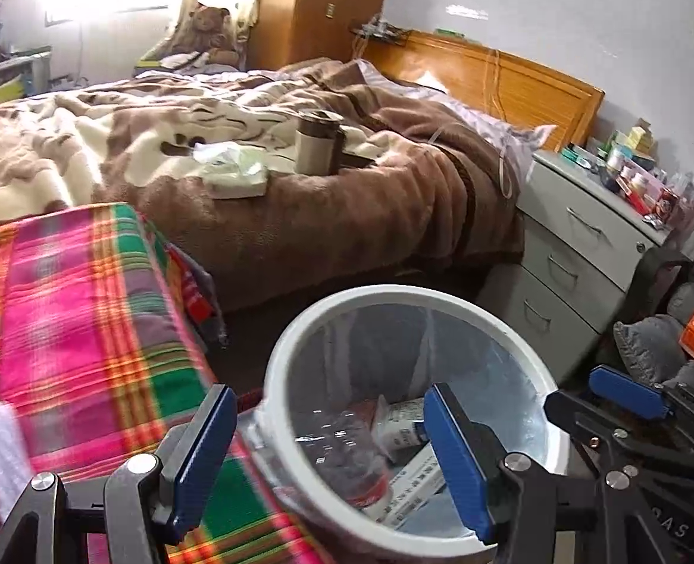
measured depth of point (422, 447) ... 13.4 inches
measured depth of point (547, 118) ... 41.5 inches
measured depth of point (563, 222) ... 30.5 inches
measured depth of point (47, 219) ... 12.5 inches
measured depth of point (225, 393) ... 4.3 inches
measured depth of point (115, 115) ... 28.3 inches
